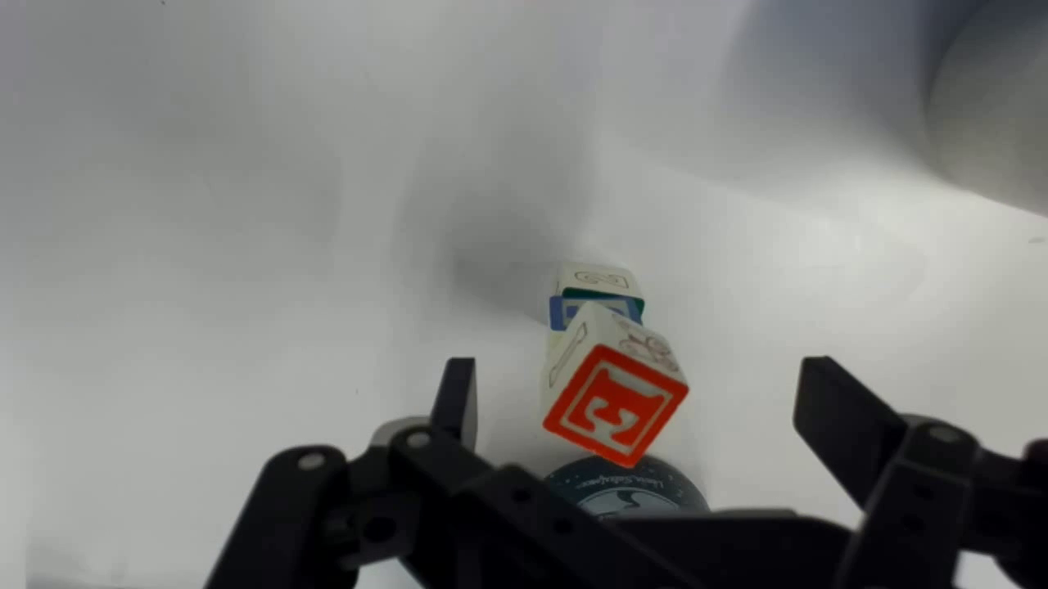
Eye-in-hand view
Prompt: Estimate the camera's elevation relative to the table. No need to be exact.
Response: It's 23 centimeters up.

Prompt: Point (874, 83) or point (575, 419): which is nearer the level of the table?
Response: Point (874, 83) is lower.

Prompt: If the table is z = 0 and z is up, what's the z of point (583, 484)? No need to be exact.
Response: Its height is 2 centimeters.

